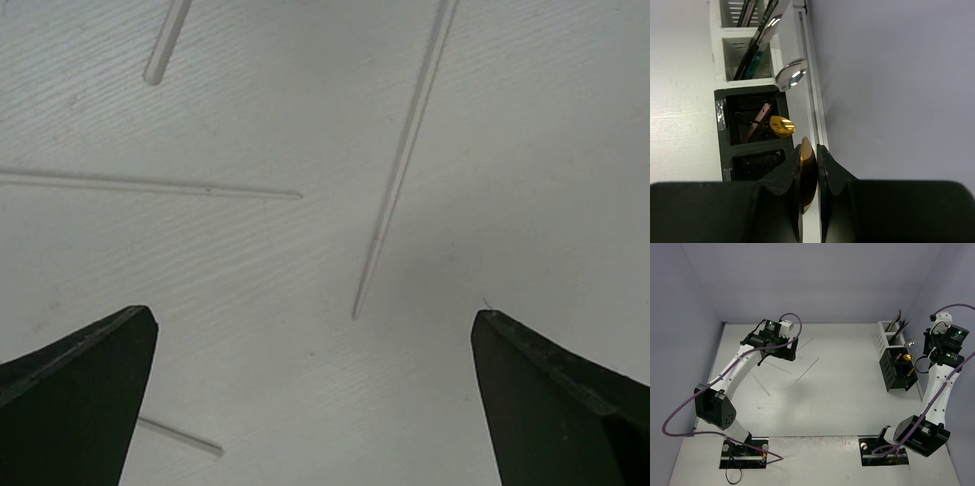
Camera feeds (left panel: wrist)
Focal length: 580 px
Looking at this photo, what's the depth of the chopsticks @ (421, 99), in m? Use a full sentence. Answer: The depth at the chopsticks @ (421, 99) is 0.319 m.
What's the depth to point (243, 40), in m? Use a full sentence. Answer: The photo places point (243, 40) at a depth of 0.310 m.
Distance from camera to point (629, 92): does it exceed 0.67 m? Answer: no
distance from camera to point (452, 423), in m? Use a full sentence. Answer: Point (452, 423) is at a depth of 0.359 m.
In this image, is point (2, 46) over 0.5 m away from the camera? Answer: no
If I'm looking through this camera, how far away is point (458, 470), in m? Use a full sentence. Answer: The photo places point (458, 470) at a depth of 0.365 m.
